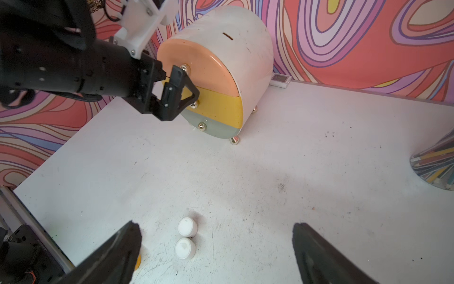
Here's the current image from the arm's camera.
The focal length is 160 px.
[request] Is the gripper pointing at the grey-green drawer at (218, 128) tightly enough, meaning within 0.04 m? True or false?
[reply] False.
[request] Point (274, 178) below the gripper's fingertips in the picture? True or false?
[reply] False.
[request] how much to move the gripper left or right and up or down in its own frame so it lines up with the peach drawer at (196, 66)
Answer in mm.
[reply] Left: 46 mm; up: 72 mm.
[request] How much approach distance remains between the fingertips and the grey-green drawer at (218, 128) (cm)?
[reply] 31.4 cm.
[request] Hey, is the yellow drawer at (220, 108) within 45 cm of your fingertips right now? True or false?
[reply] True.
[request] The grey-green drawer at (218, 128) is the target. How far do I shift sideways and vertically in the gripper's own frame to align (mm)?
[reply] Left: 5 mm; down: 67 mm.
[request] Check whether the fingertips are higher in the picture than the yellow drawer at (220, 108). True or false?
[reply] False.
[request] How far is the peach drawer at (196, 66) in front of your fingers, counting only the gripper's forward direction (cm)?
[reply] 27.1 cm.
